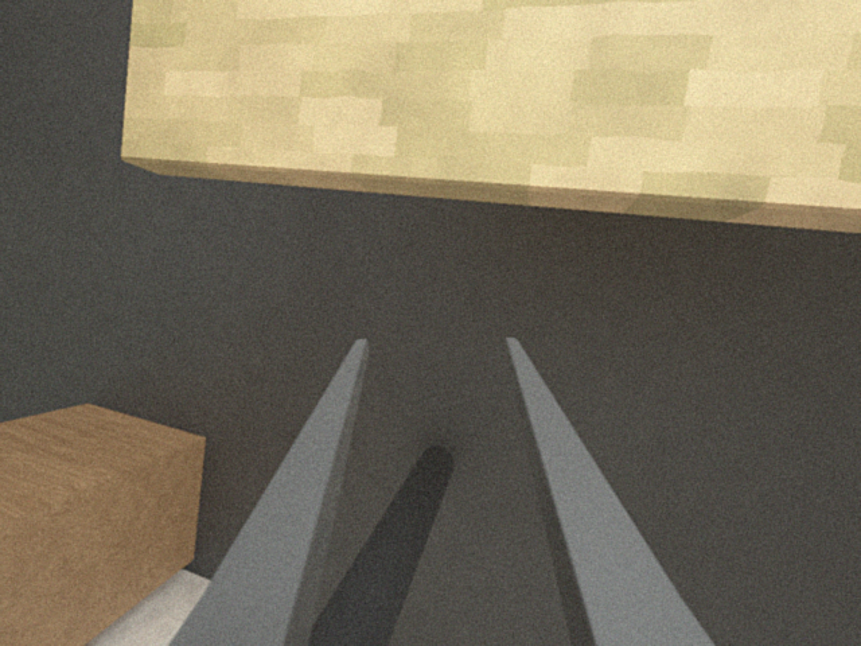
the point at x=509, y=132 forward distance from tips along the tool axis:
12 centimetres
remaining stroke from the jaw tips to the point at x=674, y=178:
9 centimetres
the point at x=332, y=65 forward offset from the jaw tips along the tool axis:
17 centimetres
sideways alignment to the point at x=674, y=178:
Right 11 centimetres
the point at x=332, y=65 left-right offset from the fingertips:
Left 6 centimetres
